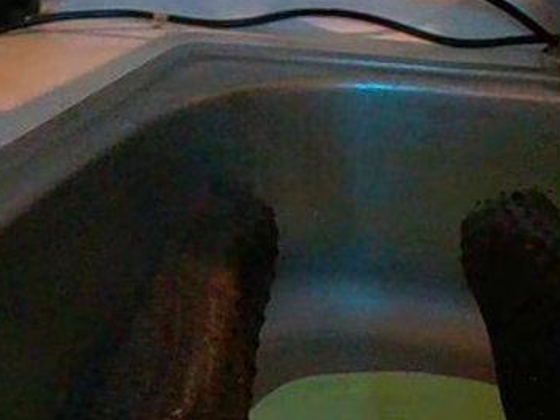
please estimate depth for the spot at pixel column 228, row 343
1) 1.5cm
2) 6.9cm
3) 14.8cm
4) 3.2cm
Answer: 2
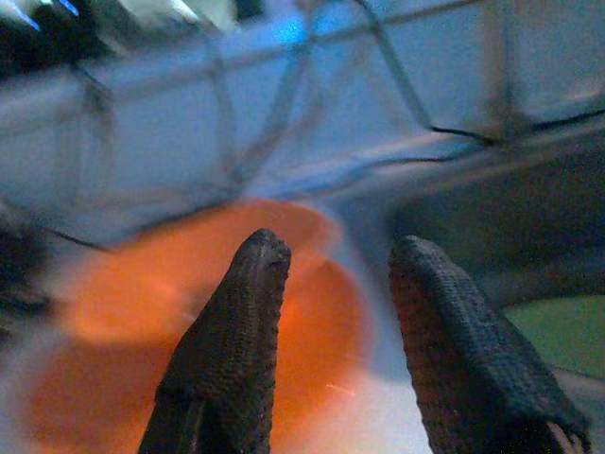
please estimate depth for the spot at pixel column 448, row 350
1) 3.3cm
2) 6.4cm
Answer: 2
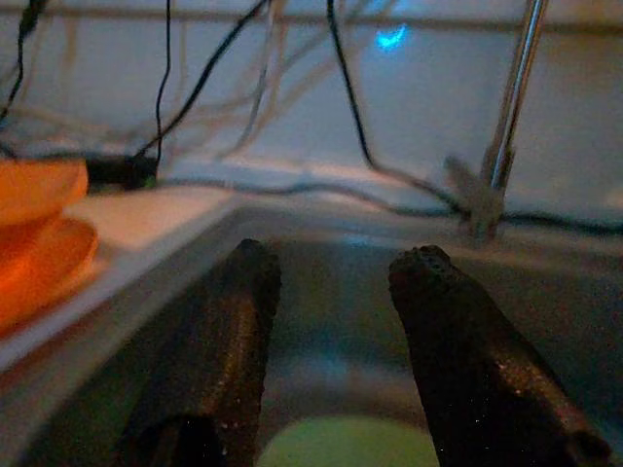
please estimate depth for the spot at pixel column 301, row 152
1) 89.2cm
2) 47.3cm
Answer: 2
